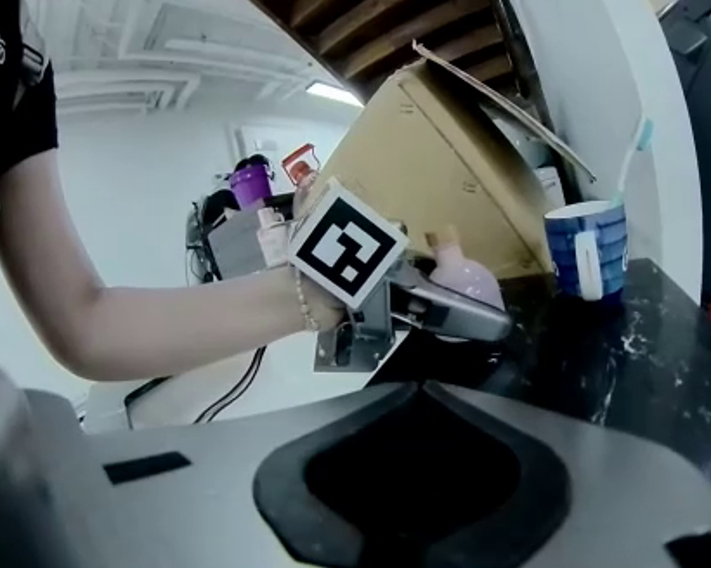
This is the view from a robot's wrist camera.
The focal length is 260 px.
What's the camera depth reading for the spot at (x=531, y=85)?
56.6 inches

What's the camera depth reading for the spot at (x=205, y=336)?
8.0 inches

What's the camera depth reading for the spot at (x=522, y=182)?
12.3 inches

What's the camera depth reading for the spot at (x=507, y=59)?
52.5 inches

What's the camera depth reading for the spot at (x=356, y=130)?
13.0 inches

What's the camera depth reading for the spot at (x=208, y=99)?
88.9 inches

